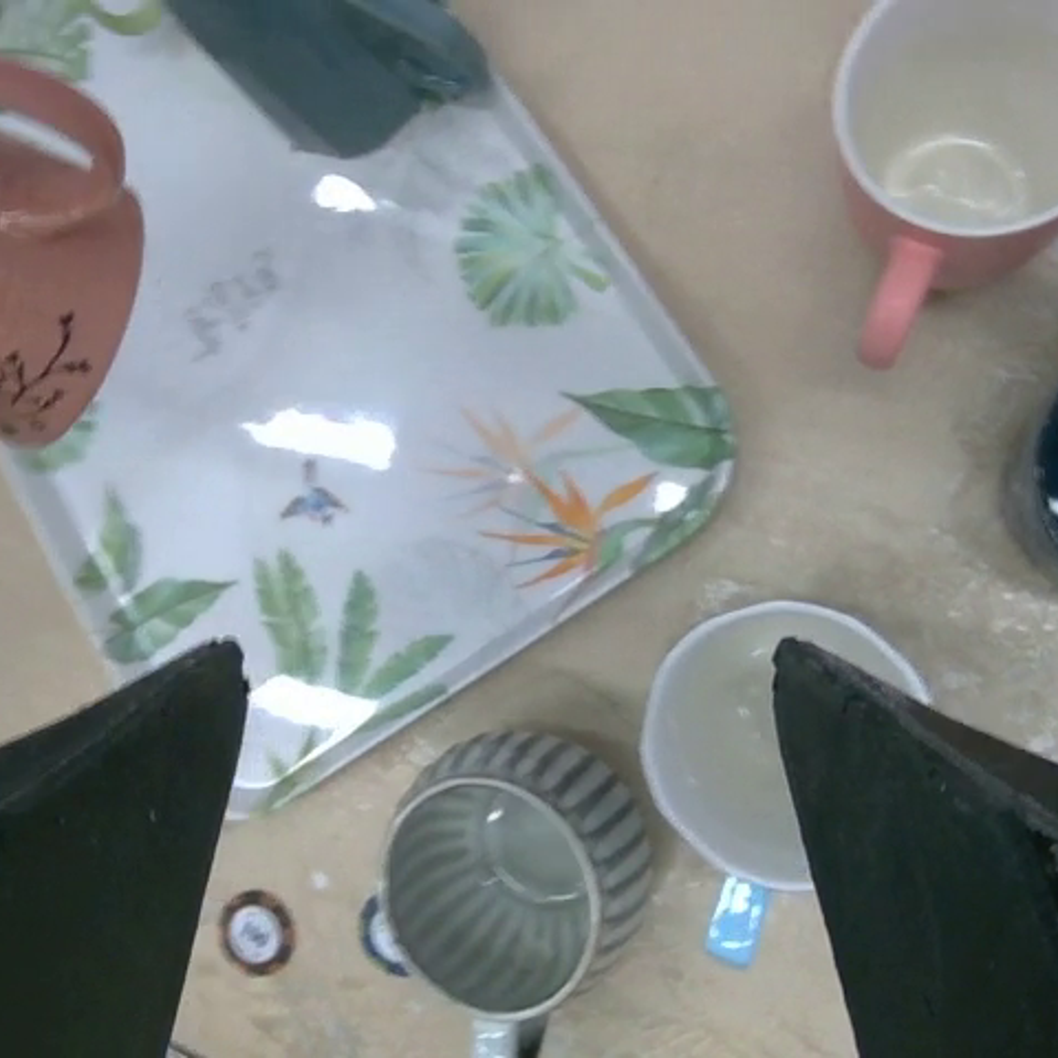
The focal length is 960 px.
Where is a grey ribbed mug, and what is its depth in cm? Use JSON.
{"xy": [519, 849], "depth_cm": 41.0}
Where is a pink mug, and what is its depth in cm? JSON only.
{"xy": [992, 89], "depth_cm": 31.3}
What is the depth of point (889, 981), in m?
0.105
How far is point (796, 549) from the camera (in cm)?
37.8
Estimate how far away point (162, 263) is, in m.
0.466
